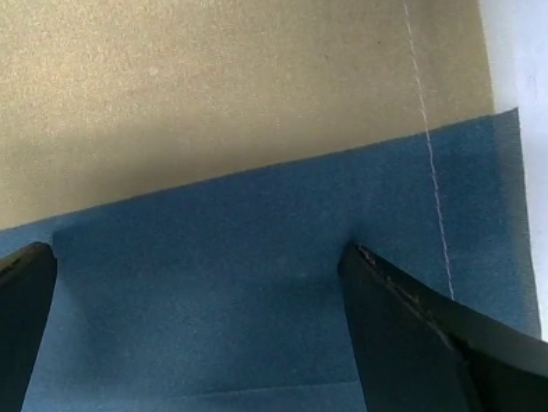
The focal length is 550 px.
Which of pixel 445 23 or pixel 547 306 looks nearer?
pixel 445 23

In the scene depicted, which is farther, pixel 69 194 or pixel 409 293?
pixel 69 194

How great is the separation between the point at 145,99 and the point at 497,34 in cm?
8.3

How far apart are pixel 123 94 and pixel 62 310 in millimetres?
70

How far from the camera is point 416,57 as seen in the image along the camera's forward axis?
0.13 metres

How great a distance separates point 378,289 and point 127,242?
0.227 feet

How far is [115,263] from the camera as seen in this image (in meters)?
0.15

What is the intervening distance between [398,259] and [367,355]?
30 mm

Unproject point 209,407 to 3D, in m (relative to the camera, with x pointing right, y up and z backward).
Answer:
(-0.020, -0.063, -0.172)

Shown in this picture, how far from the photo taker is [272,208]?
0.14m

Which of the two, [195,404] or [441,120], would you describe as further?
[195,404]

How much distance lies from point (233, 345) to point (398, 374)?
64 mm

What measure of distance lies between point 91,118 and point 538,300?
0.422 ft

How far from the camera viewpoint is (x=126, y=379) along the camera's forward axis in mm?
169

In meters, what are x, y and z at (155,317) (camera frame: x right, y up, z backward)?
(-0.035, -0.033, -0.159)

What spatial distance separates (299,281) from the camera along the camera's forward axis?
0.500ft

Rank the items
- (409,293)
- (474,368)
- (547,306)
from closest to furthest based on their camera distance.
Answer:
(474,368)
(409,293)
(547,306)

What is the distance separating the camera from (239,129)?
13.6cm

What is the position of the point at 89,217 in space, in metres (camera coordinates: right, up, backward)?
(-0.051, -0.003, -0.146)

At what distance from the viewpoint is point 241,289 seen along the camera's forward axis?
154 millimetres

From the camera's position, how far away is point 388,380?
0.381 feet

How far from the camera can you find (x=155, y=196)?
0.471 ft

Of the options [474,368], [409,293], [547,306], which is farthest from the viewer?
[547,306]
